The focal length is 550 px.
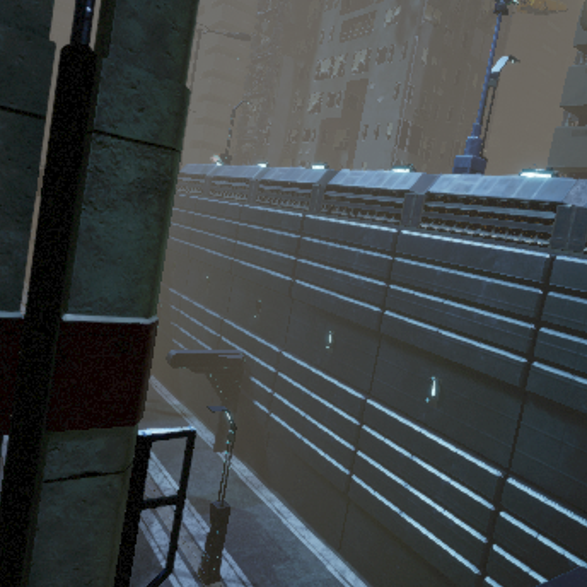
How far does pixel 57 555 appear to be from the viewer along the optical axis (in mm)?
5881

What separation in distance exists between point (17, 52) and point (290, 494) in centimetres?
2095

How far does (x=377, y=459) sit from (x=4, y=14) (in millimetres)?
16596

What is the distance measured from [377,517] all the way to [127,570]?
1309 cm

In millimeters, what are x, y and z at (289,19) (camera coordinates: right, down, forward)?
(-166, -26113, 51939)

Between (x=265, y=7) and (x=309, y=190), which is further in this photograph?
(x=265, y=7)

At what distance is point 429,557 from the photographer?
52.8 feet

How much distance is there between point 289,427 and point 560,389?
12.7 metres

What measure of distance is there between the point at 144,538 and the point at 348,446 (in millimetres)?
7614

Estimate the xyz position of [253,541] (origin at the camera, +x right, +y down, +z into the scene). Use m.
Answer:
(-1.32, 8.93, 20.13)

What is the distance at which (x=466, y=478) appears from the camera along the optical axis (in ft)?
49.6

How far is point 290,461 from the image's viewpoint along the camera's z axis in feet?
75.8

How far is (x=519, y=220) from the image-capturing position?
15.0 meters

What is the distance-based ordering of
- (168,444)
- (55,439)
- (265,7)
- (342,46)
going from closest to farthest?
1. (55,439)
2. (168,444)
3. (342,46)
4. (265,7)

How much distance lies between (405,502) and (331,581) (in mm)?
3992

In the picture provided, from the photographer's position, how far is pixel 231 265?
28.9m

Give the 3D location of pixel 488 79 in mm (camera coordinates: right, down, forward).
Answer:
(6591, -7180, 17515)

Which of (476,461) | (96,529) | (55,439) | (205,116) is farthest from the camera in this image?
(205,116)

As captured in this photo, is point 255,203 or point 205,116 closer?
point 255,203

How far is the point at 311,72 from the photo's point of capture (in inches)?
1996

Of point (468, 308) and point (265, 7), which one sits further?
point (265, 7)

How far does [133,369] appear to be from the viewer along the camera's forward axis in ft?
19.2

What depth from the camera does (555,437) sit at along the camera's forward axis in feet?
43.1
